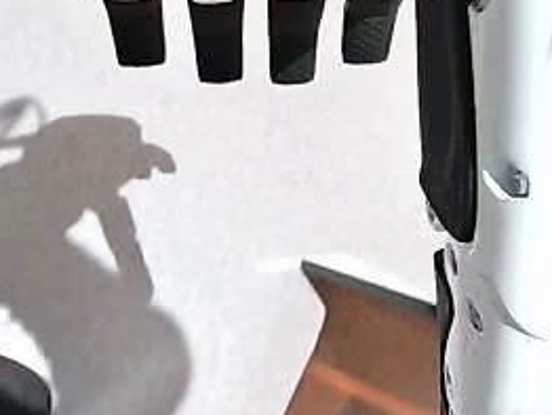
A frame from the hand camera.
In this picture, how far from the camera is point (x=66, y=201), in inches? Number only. 22
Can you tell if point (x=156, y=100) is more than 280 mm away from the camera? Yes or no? yes
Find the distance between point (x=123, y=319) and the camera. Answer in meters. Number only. 0.56
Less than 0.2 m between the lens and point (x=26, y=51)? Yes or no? no
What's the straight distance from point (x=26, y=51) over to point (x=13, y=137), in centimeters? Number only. 8
